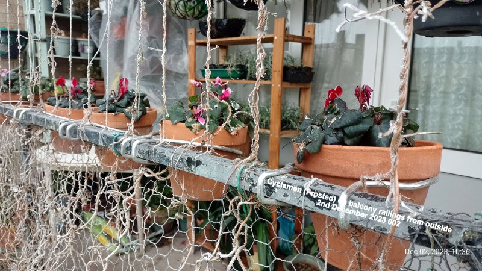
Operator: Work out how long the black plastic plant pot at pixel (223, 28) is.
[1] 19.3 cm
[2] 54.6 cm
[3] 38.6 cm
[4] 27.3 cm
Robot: 1
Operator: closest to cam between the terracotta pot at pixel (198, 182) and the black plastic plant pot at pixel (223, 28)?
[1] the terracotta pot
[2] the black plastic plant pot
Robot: 1
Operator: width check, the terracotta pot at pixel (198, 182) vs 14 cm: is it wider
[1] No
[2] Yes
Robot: 2
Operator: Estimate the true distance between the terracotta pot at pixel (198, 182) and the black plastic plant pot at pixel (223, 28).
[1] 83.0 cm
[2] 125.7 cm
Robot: 2
